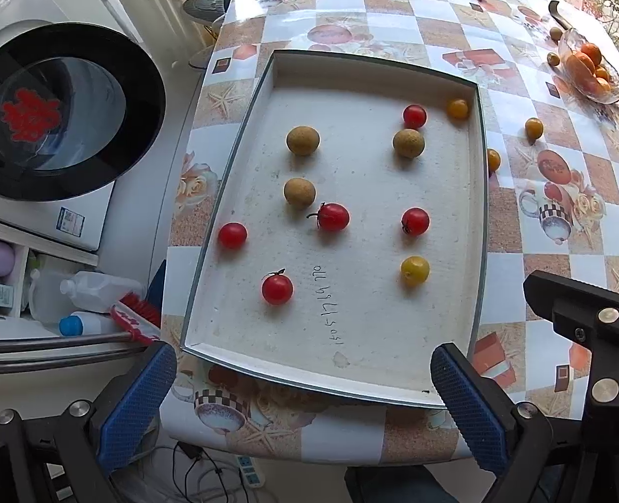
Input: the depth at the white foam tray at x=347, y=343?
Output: around 22.5 centimeters
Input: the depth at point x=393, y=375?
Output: around 21.7 centimeters
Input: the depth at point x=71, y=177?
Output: around 57.9 centimeters
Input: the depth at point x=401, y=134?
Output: around 23.7 centimeters
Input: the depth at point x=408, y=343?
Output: around 22.1 centimeters
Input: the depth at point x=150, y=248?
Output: around 85.0 centimeters
